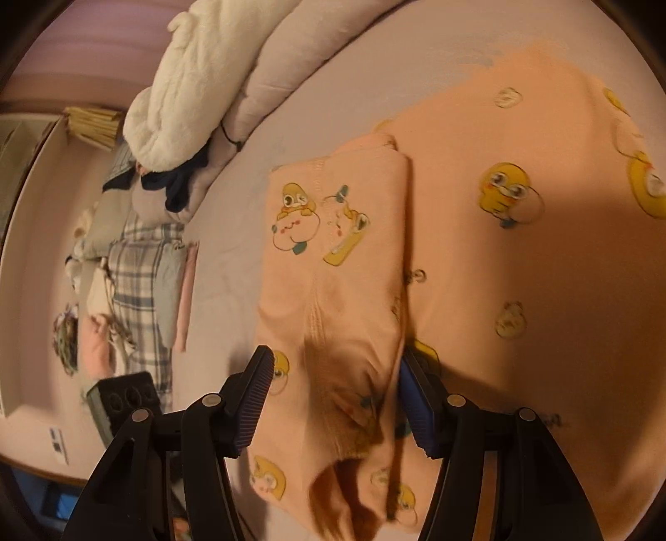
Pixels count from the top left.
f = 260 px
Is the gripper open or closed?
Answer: Open, with a gap between the fingers
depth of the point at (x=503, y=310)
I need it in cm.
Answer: Around 7.6 cm
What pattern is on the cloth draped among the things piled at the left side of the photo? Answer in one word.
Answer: Plaid
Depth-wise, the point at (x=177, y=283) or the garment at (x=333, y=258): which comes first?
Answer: The garment at (x=333, y=258)
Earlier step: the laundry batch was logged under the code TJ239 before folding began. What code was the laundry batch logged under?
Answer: TJ239
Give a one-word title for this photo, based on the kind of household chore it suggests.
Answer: Laundry
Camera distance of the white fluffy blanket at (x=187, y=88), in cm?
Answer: Around 20.3 cm
